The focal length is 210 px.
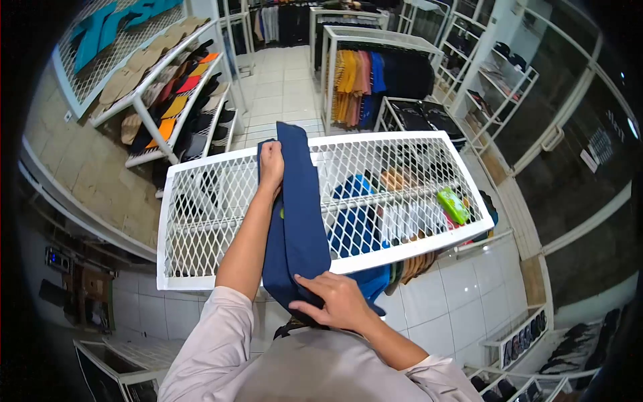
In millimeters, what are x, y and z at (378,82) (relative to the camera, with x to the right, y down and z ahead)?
(358, -928, 1411)

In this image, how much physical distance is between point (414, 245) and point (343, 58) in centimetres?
151.1

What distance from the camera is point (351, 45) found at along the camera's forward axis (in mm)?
1262

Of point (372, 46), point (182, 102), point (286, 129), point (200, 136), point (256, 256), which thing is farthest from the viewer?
point (372, 46)

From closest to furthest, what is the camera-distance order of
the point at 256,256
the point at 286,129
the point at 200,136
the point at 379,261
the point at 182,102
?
the point at 256,256 → the point at 379,261 → the point at 286,129 → the point at 182,102 → the point at 200,136

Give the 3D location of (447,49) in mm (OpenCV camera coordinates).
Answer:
(1527, -2010, 1900)

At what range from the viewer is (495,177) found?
5.968ft

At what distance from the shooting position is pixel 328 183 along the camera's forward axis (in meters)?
0.53

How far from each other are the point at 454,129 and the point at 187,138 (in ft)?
5.72

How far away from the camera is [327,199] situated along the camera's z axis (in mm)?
514

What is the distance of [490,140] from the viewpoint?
183.2 cm

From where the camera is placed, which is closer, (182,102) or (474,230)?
(474,230)

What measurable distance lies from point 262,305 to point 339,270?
111.9cm

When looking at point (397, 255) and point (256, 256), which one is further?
point (397, 255)

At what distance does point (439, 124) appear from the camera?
51.78 inches

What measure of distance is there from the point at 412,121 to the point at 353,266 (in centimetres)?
121.8

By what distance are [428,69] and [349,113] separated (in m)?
0.86

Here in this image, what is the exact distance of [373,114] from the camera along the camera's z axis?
1.72 m

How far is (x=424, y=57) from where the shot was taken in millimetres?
1360

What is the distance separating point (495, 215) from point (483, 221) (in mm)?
796

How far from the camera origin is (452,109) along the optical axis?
6.354 feet

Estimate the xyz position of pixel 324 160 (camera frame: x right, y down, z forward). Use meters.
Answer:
(-0.024, -0.108, 0.565)
